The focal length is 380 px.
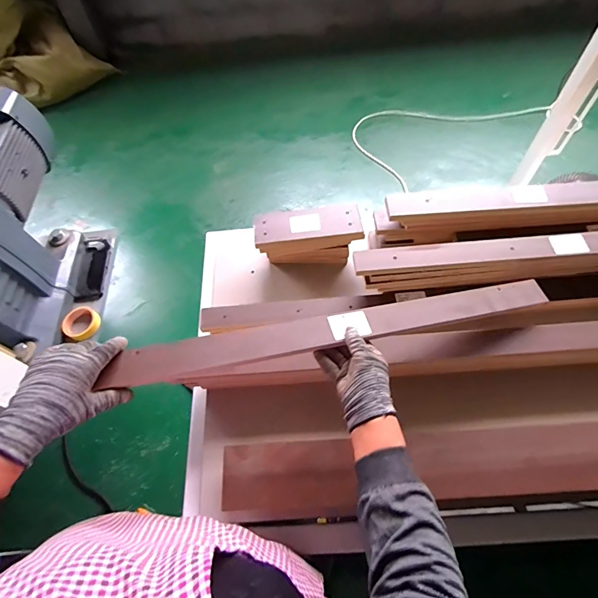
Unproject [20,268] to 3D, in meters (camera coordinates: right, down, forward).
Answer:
(-0.703, -0.078, 0.957)

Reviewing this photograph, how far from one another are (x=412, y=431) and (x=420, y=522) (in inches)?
12.59

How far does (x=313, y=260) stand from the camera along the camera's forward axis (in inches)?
35.02

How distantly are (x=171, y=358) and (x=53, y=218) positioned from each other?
6.377 ft

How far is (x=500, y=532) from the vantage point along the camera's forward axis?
676mm

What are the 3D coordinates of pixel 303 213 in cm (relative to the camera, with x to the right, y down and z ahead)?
(0.9, -18.9, 84.3)

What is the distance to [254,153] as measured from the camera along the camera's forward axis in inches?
89.55

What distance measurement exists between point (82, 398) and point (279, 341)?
0.856 feet

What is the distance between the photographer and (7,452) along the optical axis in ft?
1.262

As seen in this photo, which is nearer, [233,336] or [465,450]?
[233,336]

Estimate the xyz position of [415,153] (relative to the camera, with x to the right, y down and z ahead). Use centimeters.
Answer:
(69.1, -86.8, 228.6)

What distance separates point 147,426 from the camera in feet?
4.966

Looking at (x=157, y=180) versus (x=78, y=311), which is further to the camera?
(x=157, y=180)

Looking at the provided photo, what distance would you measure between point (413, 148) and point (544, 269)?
69.32 inches

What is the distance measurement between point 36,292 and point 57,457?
794mm

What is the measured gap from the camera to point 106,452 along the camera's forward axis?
1.471 meters

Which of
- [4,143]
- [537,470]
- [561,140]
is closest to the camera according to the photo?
[537,470]

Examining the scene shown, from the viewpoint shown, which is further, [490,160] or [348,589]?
[490,160]

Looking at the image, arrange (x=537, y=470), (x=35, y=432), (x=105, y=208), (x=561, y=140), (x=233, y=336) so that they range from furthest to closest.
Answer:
1. (x=105, y=208)
2. (x=561, y=140)
3. (x=537, y=470)
4. (x=233, y=336)
5. (x=35, y=432)

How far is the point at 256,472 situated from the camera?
634 millimetres

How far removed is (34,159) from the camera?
42.66 inches

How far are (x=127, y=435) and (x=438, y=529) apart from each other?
4.586 feet

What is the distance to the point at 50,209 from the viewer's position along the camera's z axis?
2065 millimetres
